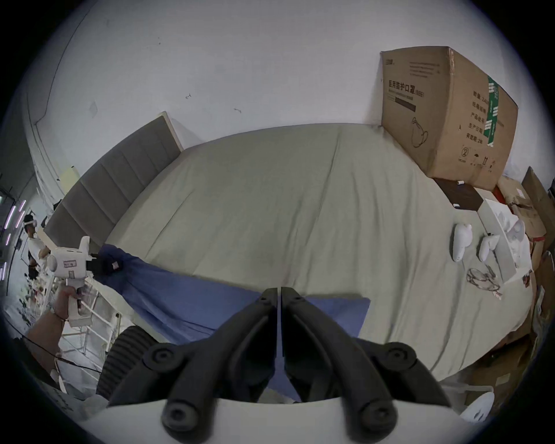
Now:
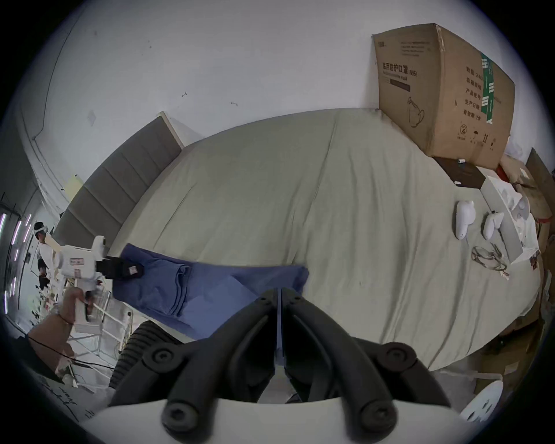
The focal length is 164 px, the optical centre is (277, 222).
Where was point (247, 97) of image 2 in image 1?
[251, 104]
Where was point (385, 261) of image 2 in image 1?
[385, 282]
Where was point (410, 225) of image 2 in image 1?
[410, 247]
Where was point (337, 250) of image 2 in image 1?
[339, 270]
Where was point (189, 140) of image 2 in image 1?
[189, 143]
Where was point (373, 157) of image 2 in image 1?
[375, 177]
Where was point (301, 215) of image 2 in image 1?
[304, 232]
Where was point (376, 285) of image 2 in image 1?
[376, 306]
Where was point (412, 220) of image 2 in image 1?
[412, 242]
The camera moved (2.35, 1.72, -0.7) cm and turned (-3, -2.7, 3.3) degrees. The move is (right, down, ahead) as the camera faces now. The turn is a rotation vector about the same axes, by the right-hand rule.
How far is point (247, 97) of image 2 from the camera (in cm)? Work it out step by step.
Same point in image 1: (251, 104)
Lens distortion: too large to triangulate
Estimated depth ≈ 85.0 cm
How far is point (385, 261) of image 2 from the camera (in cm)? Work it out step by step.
Same point in image 1: (385, 282)
Lens distortion: too large to triangulate
Estimated depth ≈ 25.8 cm
